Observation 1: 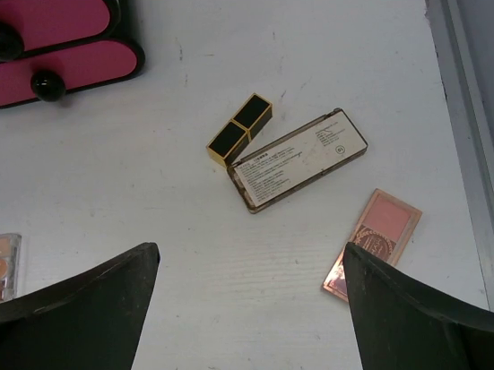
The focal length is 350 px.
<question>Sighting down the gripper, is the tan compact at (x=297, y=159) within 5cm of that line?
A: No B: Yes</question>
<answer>A</answer>
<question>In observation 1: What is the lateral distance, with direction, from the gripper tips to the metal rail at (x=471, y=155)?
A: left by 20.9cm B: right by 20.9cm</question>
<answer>B</answer>
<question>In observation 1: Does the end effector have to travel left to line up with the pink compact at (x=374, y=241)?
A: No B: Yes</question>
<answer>A</answer>
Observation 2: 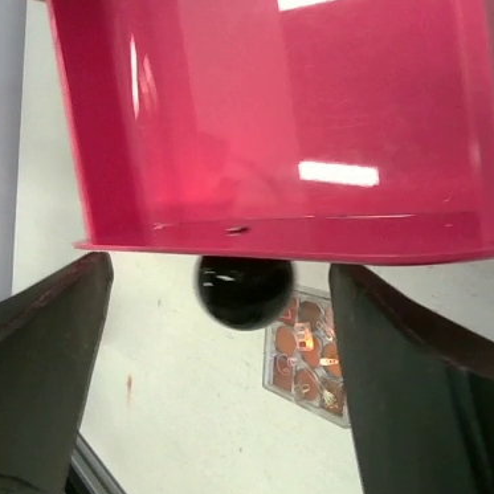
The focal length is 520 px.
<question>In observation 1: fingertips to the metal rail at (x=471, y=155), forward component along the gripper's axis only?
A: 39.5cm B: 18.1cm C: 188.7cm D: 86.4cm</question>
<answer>B</answer>
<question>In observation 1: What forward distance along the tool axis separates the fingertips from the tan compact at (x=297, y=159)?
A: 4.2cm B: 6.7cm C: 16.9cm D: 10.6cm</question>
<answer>C</answer>
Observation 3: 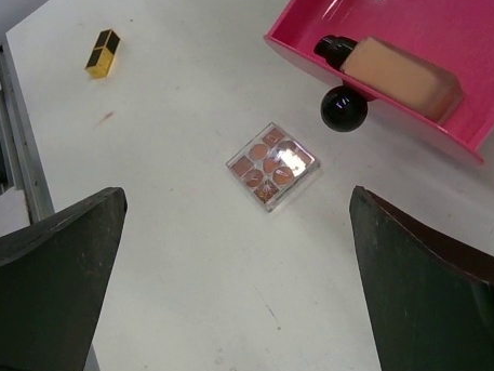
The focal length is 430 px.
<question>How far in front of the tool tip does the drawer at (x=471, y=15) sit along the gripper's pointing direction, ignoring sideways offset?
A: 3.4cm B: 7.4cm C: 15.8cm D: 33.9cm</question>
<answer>C</answer>
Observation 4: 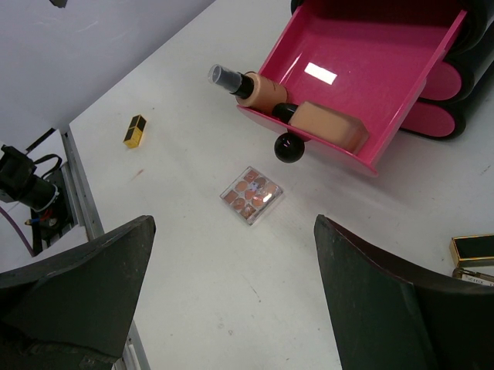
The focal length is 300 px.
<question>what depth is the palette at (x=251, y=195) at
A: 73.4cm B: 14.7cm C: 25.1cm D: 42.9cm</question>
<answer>D</answer>
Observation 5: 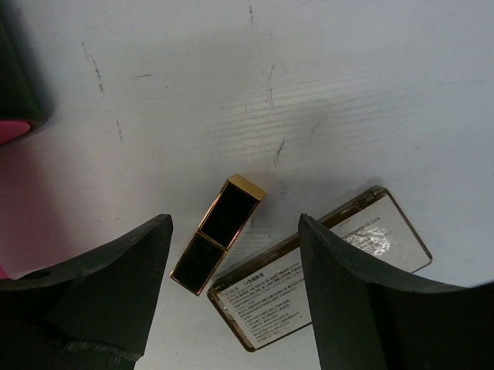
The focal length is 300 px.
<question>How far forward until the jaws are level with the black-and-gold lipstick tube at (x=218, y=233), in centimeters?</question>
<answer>1.0cm.</answer>
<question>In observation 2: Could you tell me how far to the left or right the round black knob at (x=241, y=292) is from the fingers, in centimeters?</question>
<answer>Right by 0.6cm.</answer>
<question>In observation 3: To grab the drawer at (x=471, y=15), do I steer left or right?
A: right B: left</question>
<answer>A</answer>
